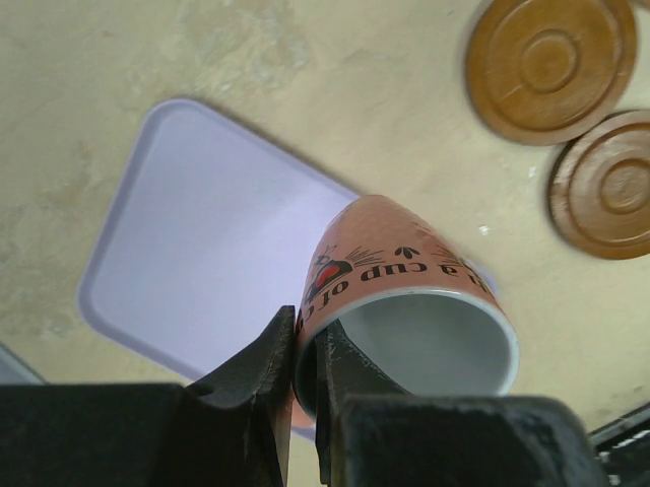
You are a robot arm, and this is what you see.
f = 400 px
I need to know if the spot at pixel <570, 132> is closer than 700 mm to the camera.
Yes
Where along the depth axis is the spot at pixel <175, 15>, counting from the camera (mm)? Just the number.
275
Camera distance of the spot at pixel <241, 355> (mm)? Just the number.
94
Does the spot at pixel <10, 261> sit beyond the 170 mm mark from the camera?
Yes
How far is the spot at pixel <467, 121> from where the picture was taken (mm)? Just the number.
285
Please report the distance between the lens and the spot at pixel <169, 200>. [mm] Just the number.
314
what is distance between the spot at pixel <241, 355> and the spot at pixel <169, 200>
[mm] Just the number.
253
